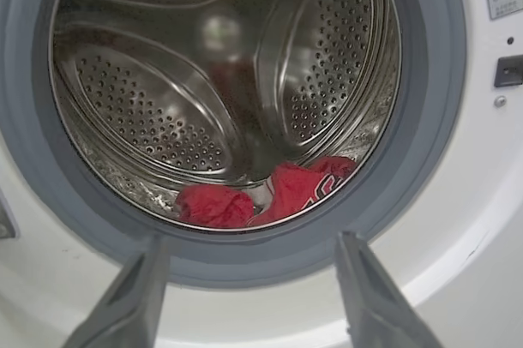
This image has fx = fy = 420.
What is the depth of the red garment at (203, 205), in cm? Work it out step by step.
True size ≈ 10.3 cm
Edge pixels: (175, 203), (253, 209)
Size in pixels = √((253 − 175)² + (209 − 203)²) = 78 px
Distance = focal length × true size / size in pixels = 420 × 10.3 / 78 = 55.5 cm
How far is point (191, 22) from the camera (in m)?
0.63
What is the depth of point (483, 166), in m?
0.36
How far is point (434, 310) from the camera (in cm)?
41.4
